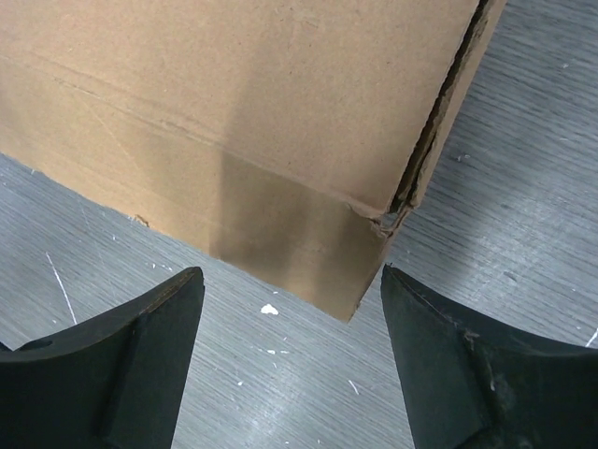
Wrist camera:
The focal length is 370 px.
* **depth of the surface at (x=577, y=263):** 15.1 cm
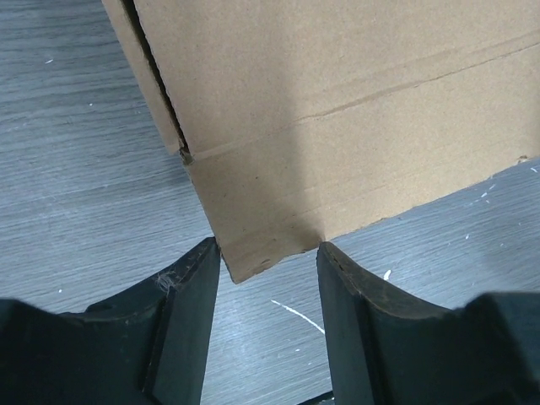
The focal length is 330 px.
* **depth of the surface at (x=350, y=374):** 8.7 cm
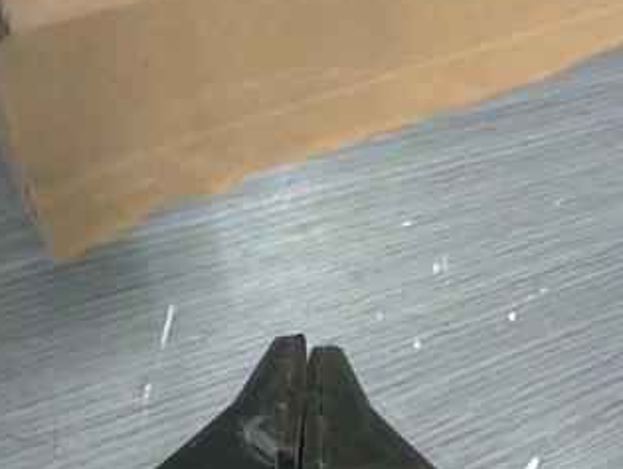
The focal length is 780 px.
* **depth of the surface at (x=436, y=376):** 22.5 cm
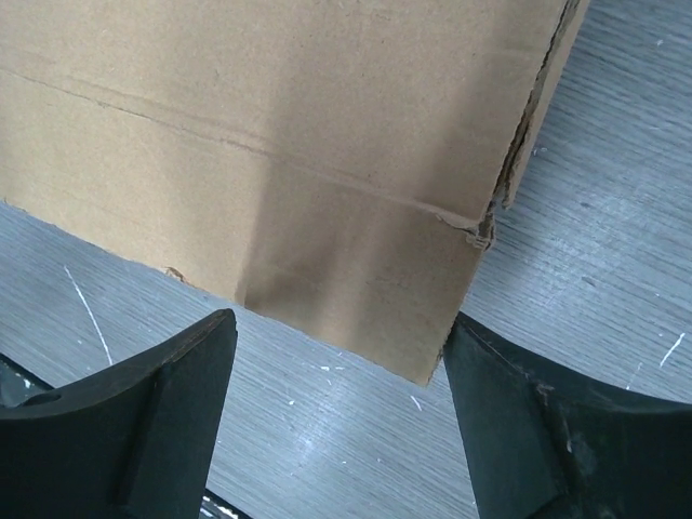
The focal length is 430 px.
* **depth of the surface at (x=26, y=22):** 13.8 cm
